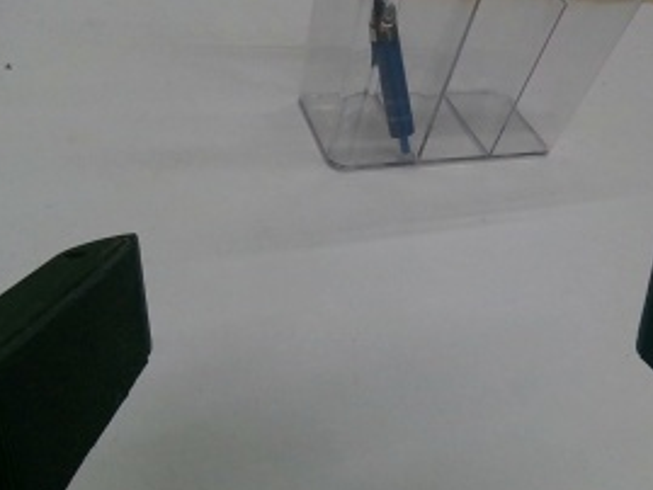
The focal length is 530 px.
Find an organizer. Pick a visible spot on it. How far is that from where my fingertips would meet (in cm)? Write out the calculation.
Where the fingertips would meet: at (406, 259), depth ≈ 11.2 cm
Organizer: at (460, 44), depth ≈ 20.5 cm
Ahead = object depth − fingertip depth = 20.5 − 11.2 = 9.3 cm
Right of the fingertips ≈ 2.9 cm
Down from the fingertips ≈ -8.2 cm
Straight-line distance = √(ahead² + right² + down²) = √(9.3² + 2.9² + (-8.2)²) = 12.7 cm
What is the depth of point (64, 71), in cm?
24.4
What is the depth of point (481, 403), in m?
0.176
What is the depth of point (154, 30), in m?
0.283
